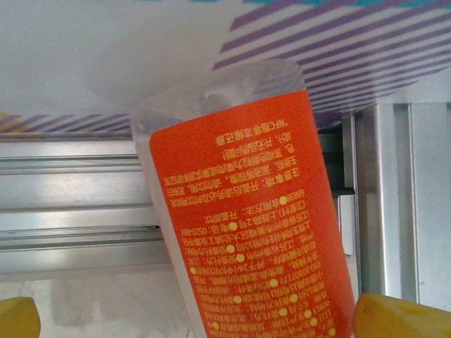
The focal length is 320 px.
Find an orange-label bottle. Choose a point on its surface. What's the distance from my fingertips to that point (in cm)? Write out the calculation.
Where the fingertips would meet: at (195, 312), depth ~ 9.3 cm
Orange-label bottle: at (241, 172), depth ~ 8.2 cm
Ahead = object depth - fingertip depth = 8.2 - 9.3 = -1.1 cm
Right of the fingertips ~ 1.2 cm
Down from the fingertips ~ -4.1 cm
Distance = sqrt(ahead**2 + right**2 + down**2) = sqrt((-1.1)**2 + 1.2**2 + (-4.1)**2) = 4.4 cm
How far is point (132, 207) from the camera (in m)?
0.16
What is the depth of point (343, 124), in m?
0.17
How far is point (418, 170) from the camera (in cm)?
15.9
